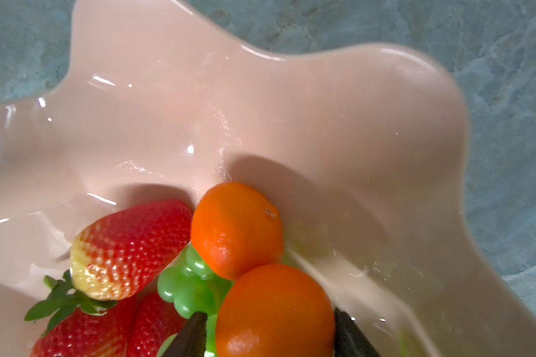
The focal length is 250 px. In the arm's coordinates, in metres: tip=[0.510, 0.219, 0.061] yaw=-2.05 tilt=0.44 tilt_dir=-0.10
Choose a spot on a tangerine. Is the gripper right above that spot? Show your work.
Tangerine: at (272, 349)
Where the gripper would land: (265, 326)
Offset right in the image ≈ 0.005 m
Offset up in the image ≈ 0.004 m
Image right, in the arm's axes = (cos(yaw), sin(yaw)) = (cos(-2.05), sin(-2.05)) = (-0.461, -0.887)
Image up, in the arm's axes = (-sin(yaw), cos(yaw)) = (0.887, -0.461)
Move = offset right * image right + offset up * image up = 0.005 * (-0.461, -0.887) + 0.004 * (0.887, -0.461) = (0.001, -0.006) m
New position = tip + move = (0.510, 0.219) + (0.001, -0.006) = (0.511, 0.213) m
Length of the move = sqrt(0.001^2 + (-0.006)^2) = 0.006 m
Lined up (within 0.02 m)? 0.006 < 0.02, so yes
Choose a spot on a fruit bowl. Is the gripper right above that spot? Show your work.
Fruit bowl: at (171, 76)
Where the gripper would land: (265, 326)
Offset right in the image ≈ -0.038 m
Offset up in the image ≈ 0.088 m
Image right, in the arm's axes = (cos(yaw), sin(yaw)) = (cos(-2.05), sin(-2.05)) = (-0.461, -0.887)
Image up, in the arm's axes = (-sin(yaw), cos(yaw)) = (0.887, -0.461)
Move = offset right * image right + offset up * image up = -0.038 * (-0.461, -0.887) + 0.088 * (0.887, -0.461) = (0.096, -0.007) m
New position = tip + move = (0.510, 0.219) + (0.096, -0.007) = (0.606, 0.212) m
Length of the move = sqrt(0.096^2 + (-0.007)^2) = 0.096 m
Lined up (within 0.02 m)? 0.096 >= 0.02, so no
